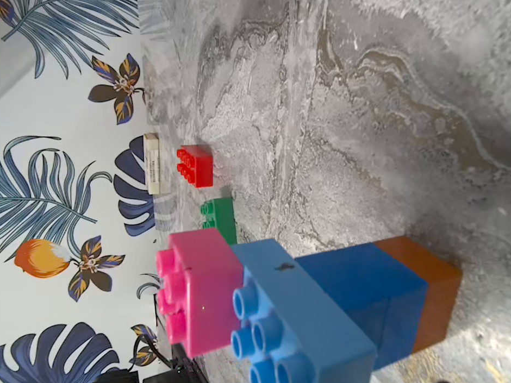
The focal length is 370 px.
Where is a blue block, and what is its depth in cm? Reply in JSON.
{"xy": [309, 350], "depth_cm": 9.4}
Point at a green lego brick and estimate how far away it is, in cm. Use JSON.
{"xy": [218, 209], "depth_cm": 33.8}
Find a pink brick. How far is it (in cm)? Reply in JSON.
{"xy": [200, 266], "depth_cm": 12.4}
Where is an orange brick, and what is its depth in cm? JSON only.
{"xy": [442, 277], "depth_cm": 13.7}
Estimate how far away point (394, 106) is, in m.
0.17
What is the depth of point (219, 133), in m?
0.36
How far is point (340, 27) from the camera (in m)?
0.19
